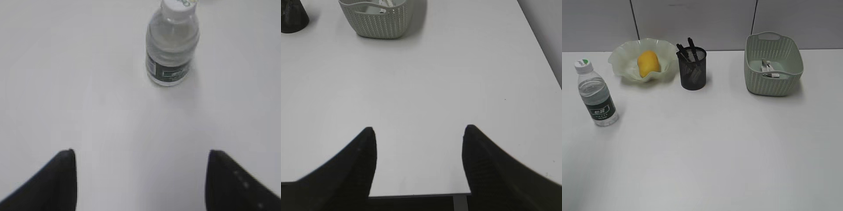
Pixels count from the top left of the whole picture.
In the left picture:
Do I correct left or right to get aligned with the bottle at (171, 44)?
right
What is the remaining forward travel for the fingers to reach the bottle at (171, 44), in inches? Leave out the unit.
9
